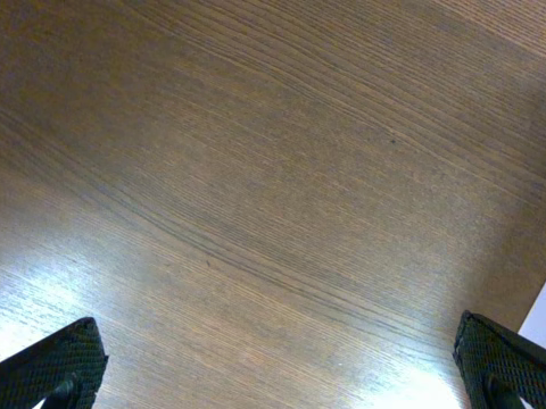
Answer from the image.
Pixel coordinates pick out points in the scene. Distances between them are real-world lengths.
- distance between the spot at column 55, row 365 and the spot at column 248, row 293: 27.3 centimeters
- range the spot at column 480, row 319 to the spot at column 312, row 166: 24.0 centimeters
- camera range to the spot at column 55, row 365: 7.7 centimeters
- deeper of the spot at column 239, row 148 and the spot at column 143, row 384: The spot at column 143, row 384
- sensor-to-spot at column 312, row 166 distance: 31.7 centimeters
- sensor-to-spot at column 480, row 319 distance: 8.5 centimeters
- range to the spot at column 248, row 293: 34.5 centimeters
- distance from camera to the spot at column 56, row 297: 37.0 centimeters
